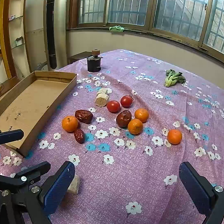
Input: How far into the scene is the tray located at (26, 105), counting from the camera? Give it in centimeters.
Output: Around 32.0 cm.
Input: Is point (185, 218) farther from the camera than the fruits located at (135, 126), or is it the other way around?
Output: It's the fruits located at (135, 126).
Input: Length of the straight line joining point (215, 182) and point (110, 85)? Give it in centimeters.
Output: 40.1 cm
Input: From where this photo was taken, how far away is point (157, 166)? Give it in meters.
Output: About 0.209 m from the camera.
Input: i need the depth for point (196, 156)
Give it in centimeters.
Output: 21.6 cm or so.
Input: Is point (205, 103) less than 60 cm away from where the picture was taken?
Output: yes
